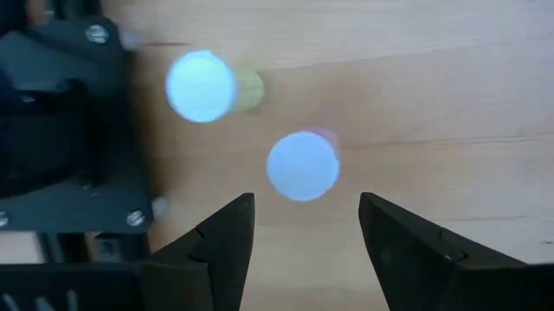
what is distance of the pink bottle located at (303, 166) to the camera
(A) 4 in
(B) 15 in
(C) 8 in
Answer: (A) 4 in
Judging by depth only, is the surface at (456, 213) nearer to the viewer than the surface at (9, 140)?
(A) Yes
(B) No
Answer: (B) No
Of the surface at (524, 53) and the surface at (363, 282), which has the smaller depth?
(A) the surface at (524, 53)
(B) the surface at (363, 282)
Answer: (A) the surface at (524, 53)
